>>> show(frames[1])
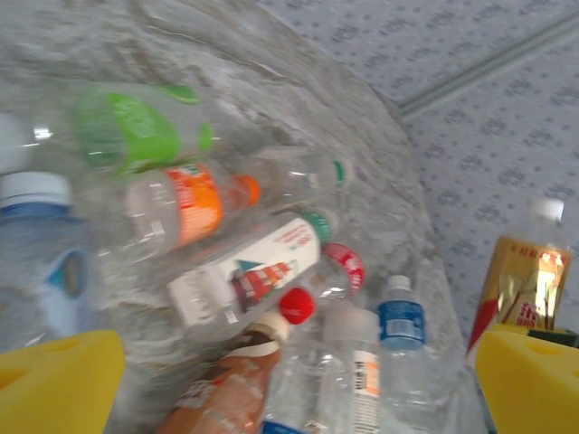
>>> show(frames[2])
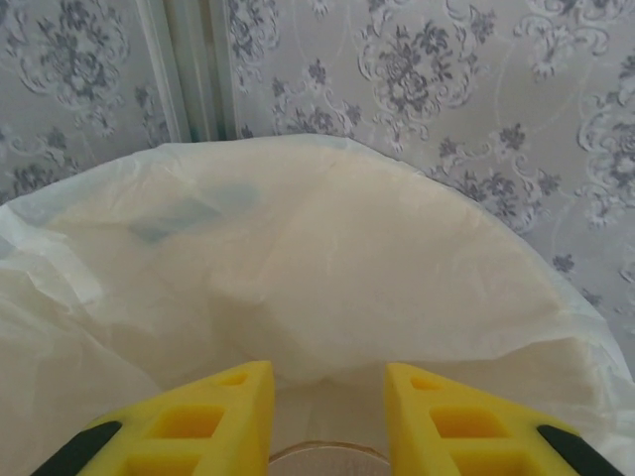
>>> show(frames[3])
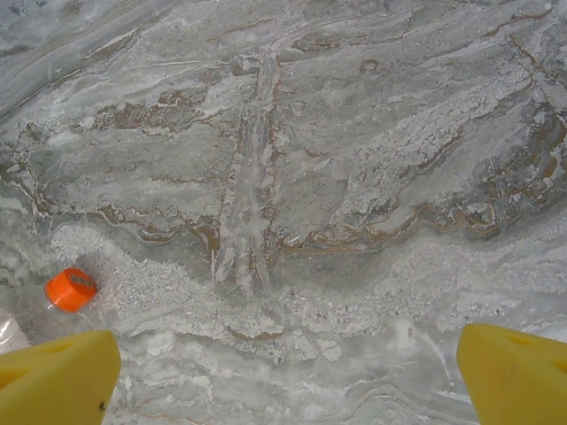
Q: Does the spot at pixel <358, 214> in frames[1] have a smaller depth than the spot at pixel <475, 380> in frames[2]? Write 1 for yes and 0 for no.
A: 0
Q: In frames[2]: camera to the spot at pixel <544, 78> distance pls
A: 17.5 cm
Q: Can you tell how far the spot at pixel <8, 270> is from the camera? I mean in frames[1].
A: 20.0 cm
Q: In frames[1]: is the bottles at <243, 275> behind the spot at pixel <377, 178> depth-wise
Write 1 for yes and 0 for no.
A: 0
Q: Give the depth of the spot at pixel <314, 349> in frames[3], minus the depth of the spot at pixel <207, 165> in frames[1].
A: -5.9 cm
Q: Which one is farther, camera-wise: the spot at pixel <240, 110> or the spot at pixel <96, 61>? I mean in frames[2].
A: the spot at pixel <240, 110>
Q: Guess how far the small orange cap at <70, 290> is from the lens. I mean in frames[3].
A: 24.9 cm
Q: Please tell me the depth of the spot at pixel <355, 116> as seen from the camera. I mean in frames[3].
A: 25.6 cm
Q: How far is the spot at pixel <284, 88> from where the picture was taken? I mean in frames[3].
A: 28.0 cm
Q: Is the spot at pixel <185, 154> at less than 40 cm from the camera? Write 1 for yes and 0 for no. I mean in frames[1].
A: 1
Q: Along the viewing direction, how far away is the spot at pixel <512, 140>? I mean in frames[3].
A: 22.0 cm
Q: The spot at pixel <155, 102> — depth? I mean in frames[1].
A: 24.1 cm
